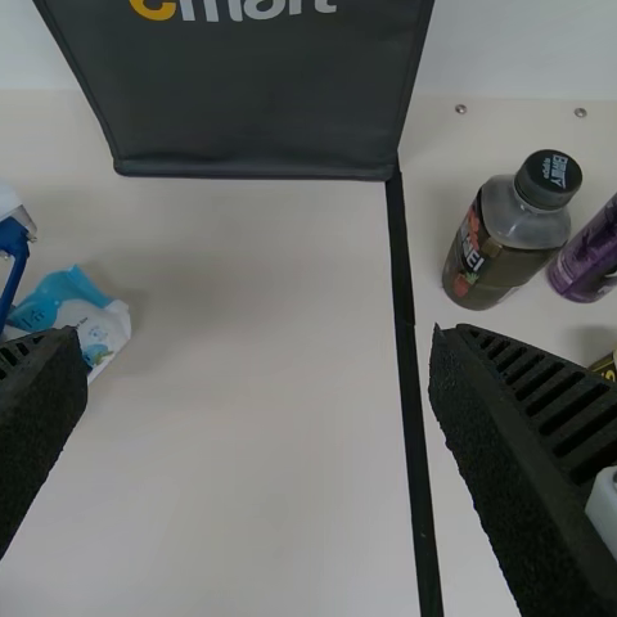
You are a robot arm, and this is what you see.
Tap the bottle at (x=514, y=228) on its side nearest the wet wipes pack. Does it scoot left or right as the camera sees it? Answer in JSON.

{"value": "right"}

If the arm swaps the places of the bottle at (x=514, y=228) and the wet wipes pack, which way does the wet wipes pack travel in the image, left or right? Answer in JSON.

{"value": "right"}

